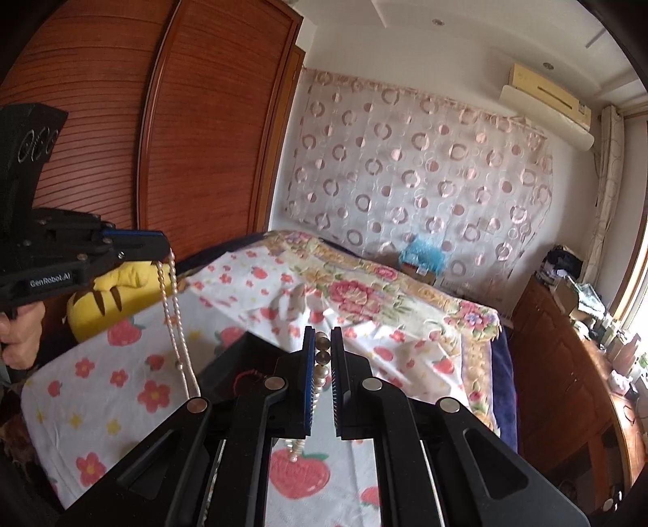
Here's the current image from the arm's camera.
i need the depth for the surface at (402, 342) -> approx. 36 inches
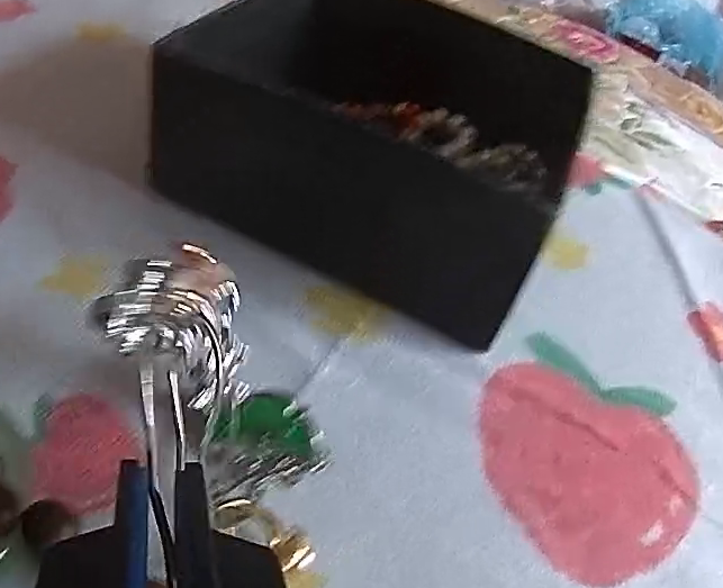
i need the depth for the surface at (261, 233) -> approx. 9 inches
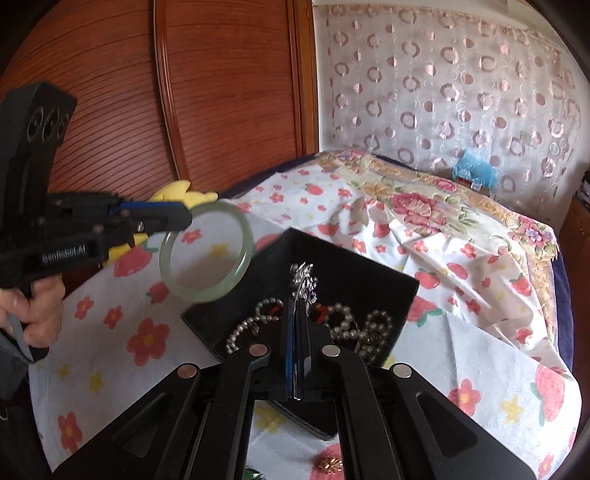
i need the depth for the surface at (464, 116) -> approx. 44 inches
